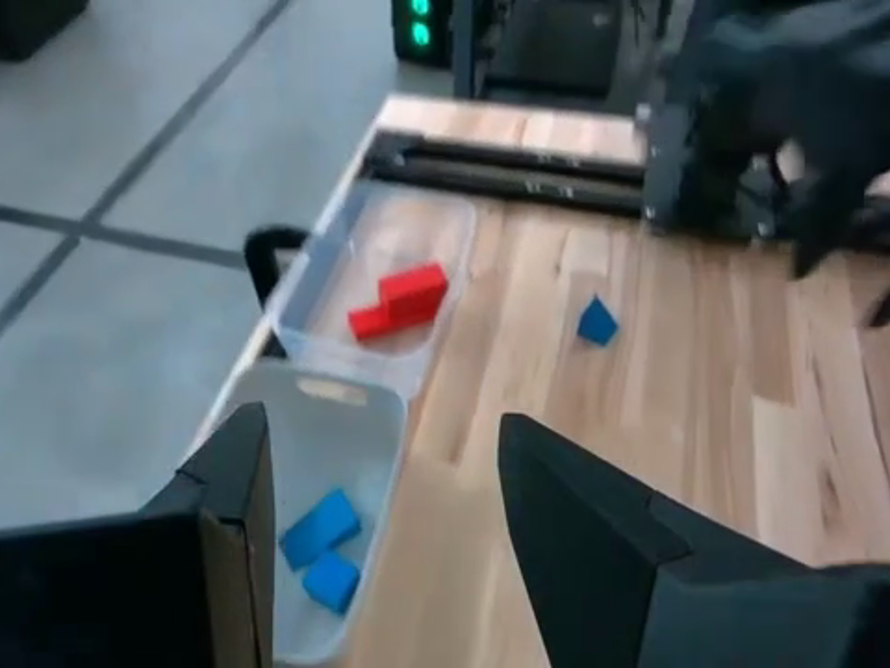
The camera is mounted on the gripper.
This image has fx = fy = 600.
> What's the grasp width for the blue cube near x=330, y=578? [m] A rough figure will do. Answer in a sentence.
The blue cube near x=330, y=578 measures 0.03 m across.
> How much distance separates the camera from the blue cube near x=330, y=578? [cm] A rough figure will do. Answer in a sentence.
The distance from the camera to the blue cube near x=330, y=578 is 42 cm.
